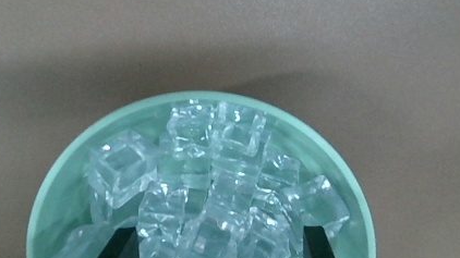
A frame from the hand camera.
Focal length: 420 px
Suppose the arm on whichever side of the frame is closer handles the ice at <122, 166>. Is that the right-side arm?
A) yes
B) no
B) no

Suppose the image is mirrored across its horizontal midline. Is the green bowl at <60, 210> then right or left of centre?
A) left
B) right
A) left

